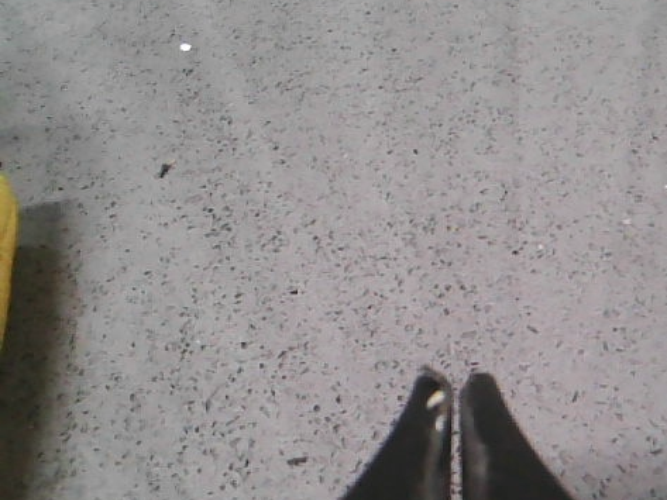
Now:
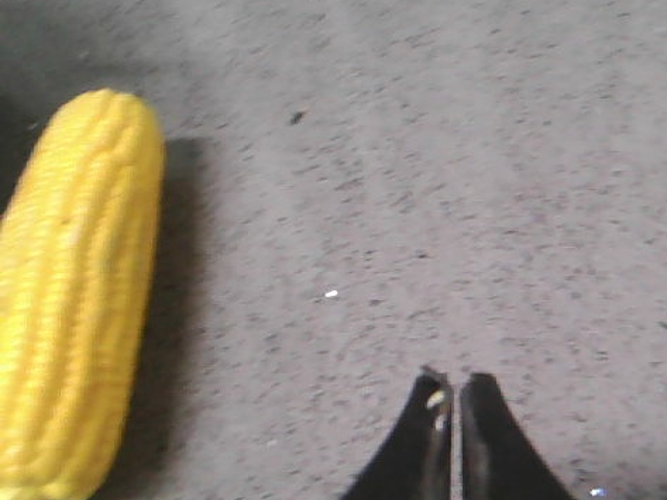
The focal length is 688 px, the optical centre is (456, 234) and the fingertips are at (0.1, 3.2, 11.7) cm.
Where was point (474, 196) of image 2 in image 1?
[345, 228]
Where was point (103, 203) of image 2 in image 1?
out of view
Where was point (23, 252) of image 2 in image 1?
out of view
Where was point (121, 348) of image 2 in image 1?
out of view
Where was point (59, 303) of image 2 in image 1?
out of view
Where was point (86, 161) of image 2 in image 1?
out of view
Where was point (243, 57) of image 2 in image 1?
[109, 116]
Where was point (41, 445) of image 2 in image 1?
out of view
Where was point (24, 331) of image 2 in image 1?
out of view
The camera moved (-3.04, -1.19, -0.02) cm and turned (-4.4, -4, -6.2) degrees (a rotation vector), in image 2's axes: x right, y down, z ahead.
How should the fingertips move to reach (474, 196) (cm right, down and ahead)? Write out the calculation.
In image 1: (345, 228)
Lens distortion: small
Corrected for the turn = (345, 228) rotated by (4.4, 4, 6.2) degrees = (398, 166)
Disparity in x = 398 - 474 = -76 px
Pixels from centre = 398 - 456 = -58 px
Depth = (focal length * move right - pixels from centre * move ahead) / disparity = (688 * (-3.04) - (-58) * (-0.02)) / (-76) = (-2091.52 - 1.16) / (-76) = -2092.68 / (-76) = 27.5 cm
Right of the camera = (x - centre x) * depth / focal length = (474 - 456) * 27.5 / 688 = 0.7 cm
Down from the camera = (y - centre y) * depth / focal length = (196 - 234) * 27.5 / 688 = -1.5 cm
Offset = (right, down, depth) - fingertips = (0.7, -1.5, 27.5) - (0.1, 3.2, 11.7) = (0.6, -4.7, 15.8) cm
If I closed now, would that point be between the fingertips? no
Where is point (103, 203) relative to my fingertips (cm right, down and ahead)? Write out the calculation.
In image 1: out of view, so can't triangulate
Depth: about 22.9 cm
Right of the camera: about -11.6 cm
Down from the camera: about -1.0 cm
Offset = (right, down, depth) - fingertips = (-11.6, -1.0, 22.9) - (0.1, 3.2, 11.7) = (-11.7, -4.2, 11.2) cm
If I closed now, would that point be between the fingertips? no
